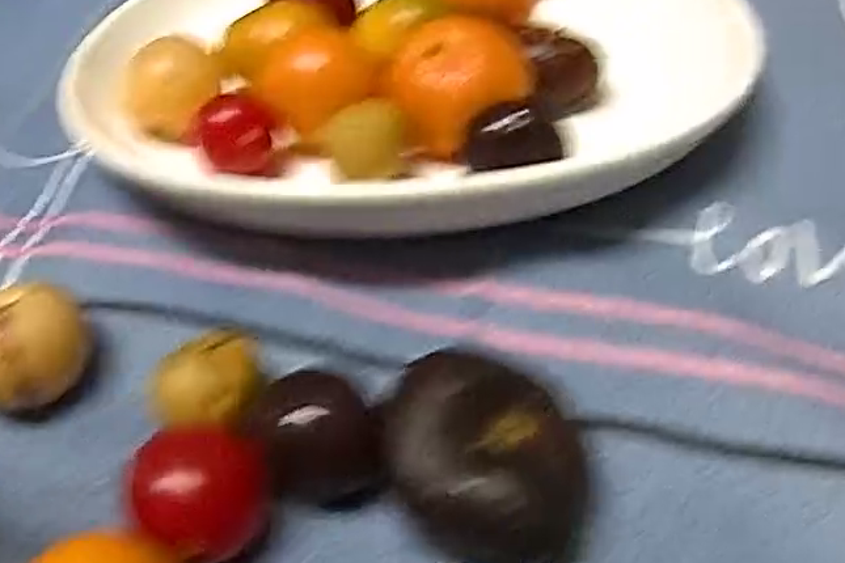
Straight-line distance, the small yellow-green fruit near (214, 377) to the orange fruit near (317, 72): 110 mm.
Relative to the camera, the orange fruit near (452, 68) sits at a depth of 220 mm.
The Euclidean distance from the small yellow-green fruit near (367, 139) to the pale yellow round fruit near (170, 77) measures 82 mm.
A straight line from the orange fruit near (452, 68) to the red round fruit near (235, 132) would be 67 mm long.
